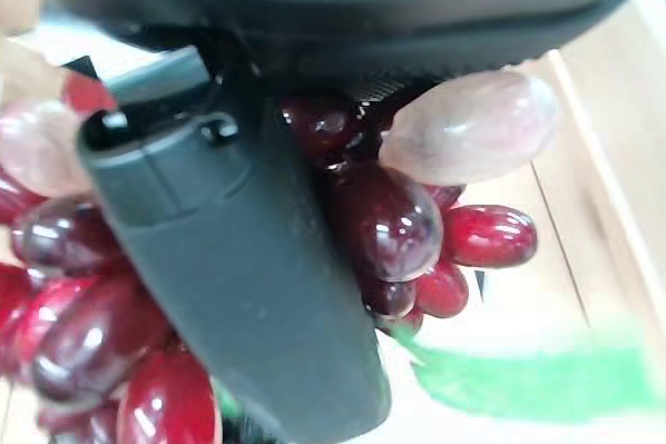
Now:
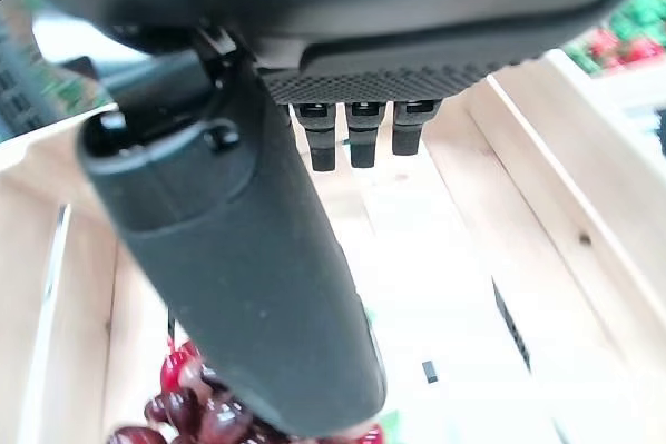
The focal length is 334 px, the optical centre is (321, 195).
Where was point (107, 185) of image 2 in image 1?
on the gripper
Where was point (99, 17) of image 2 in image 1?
on the gripper
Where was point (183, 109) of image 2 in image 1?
on the gripper
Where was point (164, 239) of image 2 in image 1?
on the gripper
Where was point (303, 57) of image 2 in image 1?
on the gripper
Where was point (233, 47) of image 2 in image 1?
on the gripper
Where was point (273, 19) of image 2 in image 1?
on the gripper
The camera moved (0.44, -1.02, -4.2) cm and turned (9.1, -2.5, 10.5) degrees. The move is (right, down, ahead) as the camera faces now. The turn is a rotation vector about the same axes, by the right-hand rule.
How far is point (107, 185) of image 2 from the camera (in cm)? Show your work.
Match in image 1: it moves with the camera, so can't triangulate
Depth ≈ 5.4 cm
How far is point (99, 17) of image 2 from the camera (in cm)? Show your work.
Match in image 1: it moves with the camera, so can't triangulate
Depth ≈ 4.9 cm
